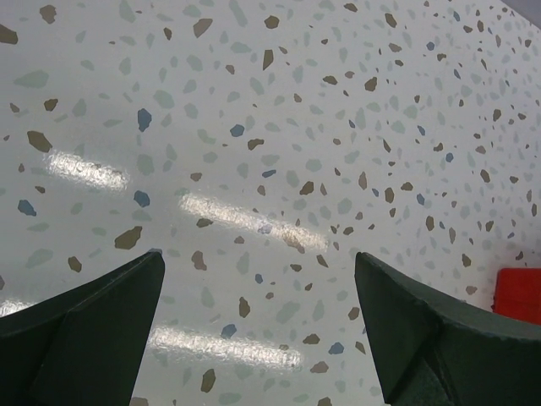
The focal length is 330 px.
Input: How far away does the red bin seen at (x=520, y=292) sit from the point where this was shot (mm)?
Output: approx. 414 millimeters
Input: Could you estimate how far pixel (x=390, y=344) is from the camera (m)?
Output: approx. 0.104 meters
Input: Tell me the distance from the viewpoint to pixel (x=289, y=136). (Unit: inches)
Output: approx. 14.0 inches
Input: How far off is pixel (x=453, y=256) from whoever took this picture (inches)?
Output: approx. 16.7 inches
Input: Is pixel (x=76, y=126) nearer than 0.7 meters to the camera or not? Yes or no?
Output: yes
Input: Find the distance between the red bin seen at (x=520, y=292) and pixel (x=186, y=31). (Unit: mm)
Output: approx. 498 millimeters
